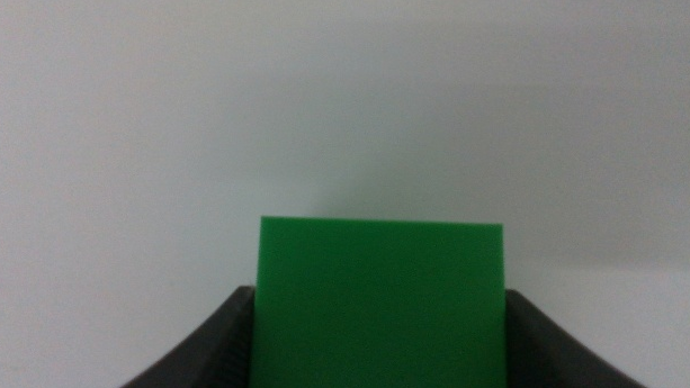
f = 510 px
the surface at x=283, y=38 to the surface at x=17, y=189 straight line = 4 inches
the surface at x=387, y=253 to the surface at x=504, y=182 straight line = 3 inches
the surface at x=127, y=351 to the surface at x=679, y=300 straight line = 6 inches
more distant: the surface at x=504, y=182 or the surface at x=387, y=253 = the surface at x=504, y=182
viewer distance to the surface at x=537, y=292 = 6 inches
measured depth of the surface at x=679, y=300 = 6 inches
